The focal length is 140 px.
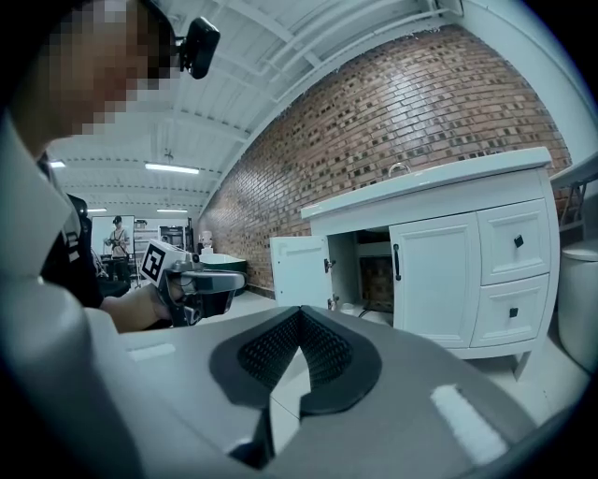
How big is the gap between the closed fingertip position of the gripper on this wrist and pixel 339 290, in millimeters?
710

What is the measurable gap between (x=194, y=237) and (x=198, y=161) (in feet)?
8.409

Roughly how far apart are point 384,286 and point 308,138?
56.27 inches

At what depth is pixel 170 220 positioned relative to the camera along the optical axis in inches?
141.59

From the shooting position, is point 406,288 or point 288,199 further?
point 288,199

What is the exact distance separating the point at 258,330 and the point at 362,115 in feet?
4.528

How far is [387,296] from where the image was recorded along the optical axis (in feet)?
2.532

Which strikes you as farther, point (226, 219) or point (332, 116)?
point (226, 219)

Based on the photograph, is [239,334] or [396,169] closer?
[239,334]

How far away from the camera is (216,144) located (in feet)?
7.255

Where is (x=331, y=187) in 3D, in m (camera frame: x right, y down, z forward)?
(0.252, -0.412, 1.110)

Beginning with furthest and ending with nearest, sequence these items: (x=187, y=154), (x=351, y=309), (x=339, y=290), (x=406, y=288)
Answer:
(x=187, y=154) → (x=339, y=290) → (x=351, y=309) → (x=406, y=288)

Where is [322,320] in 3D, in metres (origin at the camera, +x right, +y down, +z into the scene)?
(0.015, 0.055, 0.086)

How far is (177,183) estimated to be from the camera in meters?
3.114

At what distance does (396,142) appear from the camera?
726 mm

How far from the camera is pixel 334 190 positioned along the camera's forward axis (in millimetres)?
1093

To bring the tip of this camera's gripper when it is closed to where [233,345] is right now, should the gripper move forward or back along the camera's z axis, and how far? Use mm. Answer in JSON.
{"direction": "back", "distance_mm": 52}

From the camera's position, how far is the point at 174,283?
178mm

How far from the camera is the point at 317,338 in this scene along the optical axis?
8.2 centimetres

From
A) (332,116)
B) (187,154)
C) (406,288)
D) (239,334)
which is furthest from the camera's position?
(187,154)

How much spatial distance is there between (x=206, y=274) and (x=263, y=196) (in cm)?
174.0

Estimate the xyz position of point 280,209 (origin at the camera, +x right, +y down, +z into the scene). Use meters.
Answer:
(-0.222, -0.323, 1.563)

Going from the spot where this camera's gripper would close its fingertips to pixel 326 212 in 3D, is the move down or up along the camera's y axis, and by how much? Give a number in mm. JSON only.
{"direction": "up", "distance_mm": 159}

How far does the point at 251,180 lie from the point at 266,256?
1167 millimetres

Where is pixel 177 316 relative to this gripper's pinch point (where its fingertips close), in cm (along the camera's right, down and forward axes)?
(-20.9, 8.6, 7.7)

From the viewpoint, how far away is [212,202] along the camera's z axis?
3.364m

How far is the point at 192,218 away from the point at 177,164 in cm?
202.1
